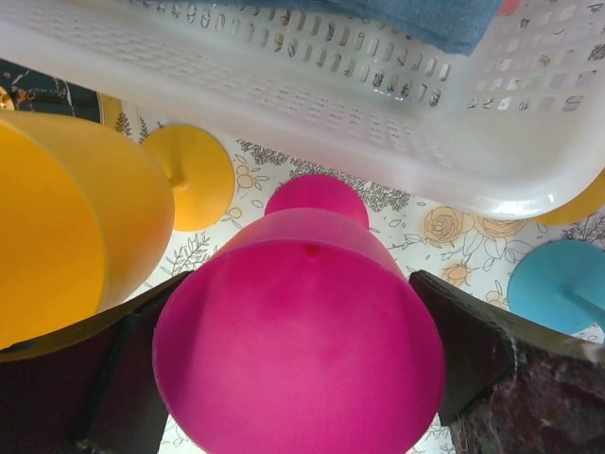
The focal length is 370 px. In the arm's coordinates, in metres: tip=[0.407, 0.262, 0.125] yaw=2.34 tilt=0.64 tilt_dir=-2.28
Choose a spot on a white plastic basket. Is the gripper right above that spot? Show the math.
White plastic basket: pixel (313, 85)
Where the gripper would land: (317, 219)
Gap right in the picture: about -0.002 m
Gap up in the picture: about 0.088 m
Picture right, in the arm's axes = (cos(yaw), sin(yaw)) = (cos(2.34), sin(2.34)) = (-0.696, 0.718)
Picture up, in the arm's axes = (-sin(yaw), cos(yaw)) = (-0.718, -0.696)
Move = gap right * picture right + gap up * picture up = -0.002 * (-0.696, 0.718) + 0.088 * (-0.718, -0.696) = (-0.062, -0.063) m
Goal = tip + move = (0.407, 0.262) + (-0.062, -0.063) = (0.345, 0.199) m
Distance to move = sqrt((-0.062)^2 + (-0.063)^2) = 0.088 m
Lined up (within 0.02 m)? 0.088 >= 0.02, so no
